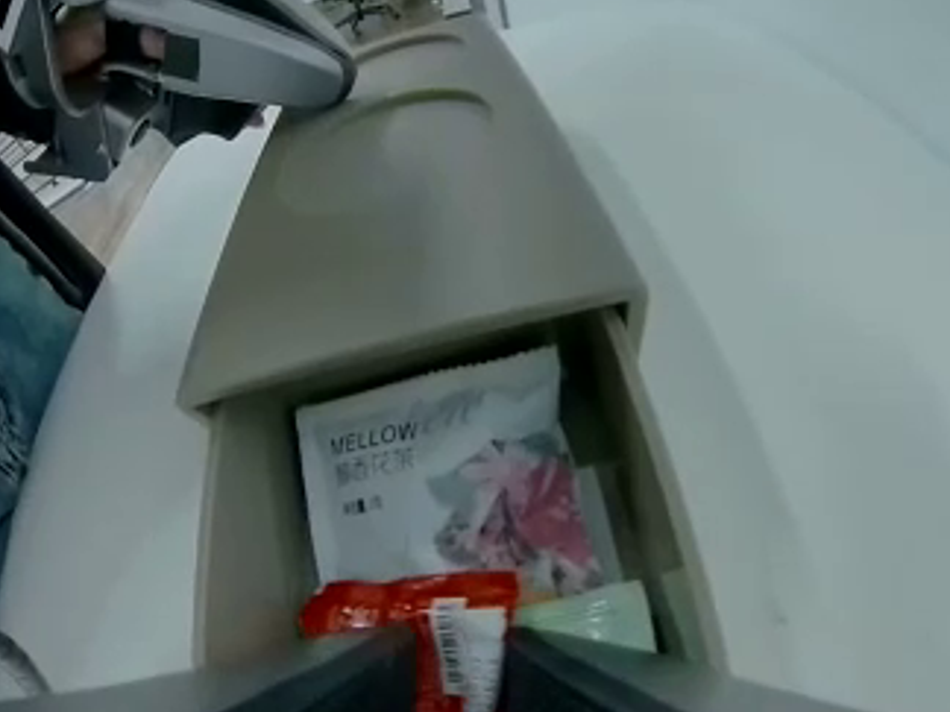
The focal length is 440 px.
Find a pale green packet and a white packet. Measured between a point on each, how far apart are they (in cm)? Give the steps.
Pale green packet: at (599, 616), depth ~ 10.3 cm
White packet: at (438, 493), depth ~ 11.1 cm
Difference across the image ~ 5.1 cm
Depth difference = 11.1 - 10.3 = 0.8 cm
Straight-line distance = sqrt(difference across the image**2 + depth difference**2) = sqrt(5.1**2 + 0.8**2) = 5.2 cm
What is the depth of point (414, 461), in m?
0.114
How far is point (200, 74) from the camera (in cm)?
13.7
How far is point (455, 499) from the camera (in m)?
0.110
